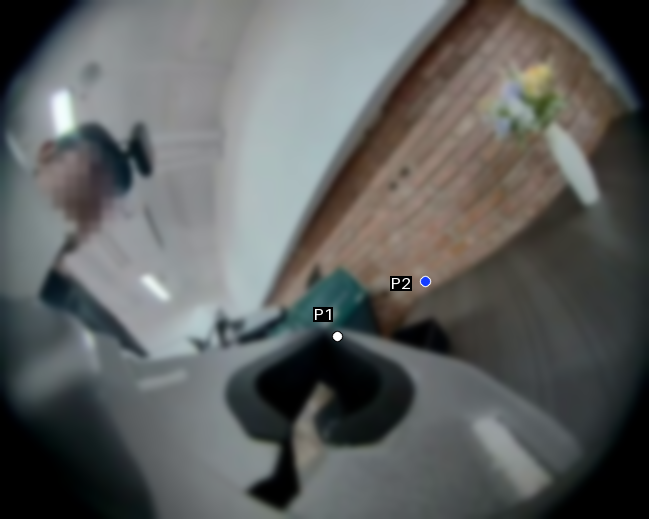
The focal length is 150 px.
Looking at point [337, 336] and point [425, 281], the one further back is point [425, 281].
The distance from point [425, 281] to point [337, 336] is 648 mm.
